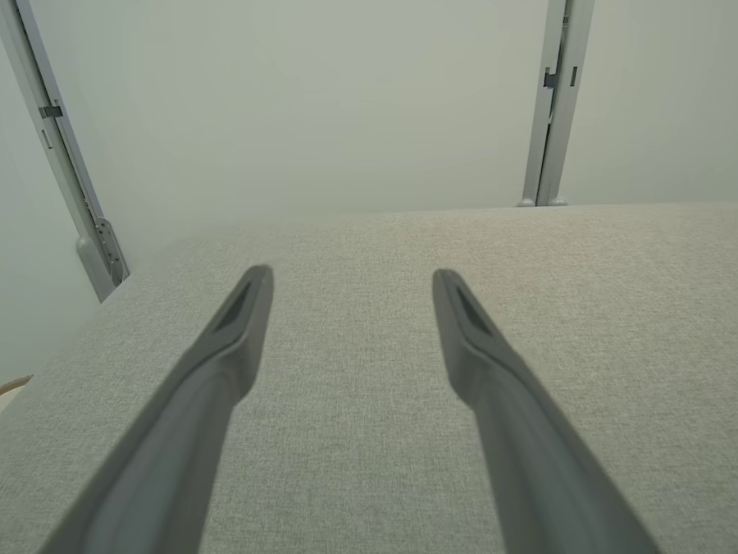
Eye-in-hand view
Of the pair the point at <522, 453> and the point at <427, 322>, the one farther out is the point at <427, 322>.
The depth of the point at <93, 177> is 856 millimetres.
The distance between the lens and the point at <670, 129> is 807 millimetres.
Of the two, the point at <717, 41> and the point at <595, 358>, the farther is the point at <717, 41>.
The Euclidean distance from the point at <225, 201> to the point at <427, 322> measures 710 millimetres.
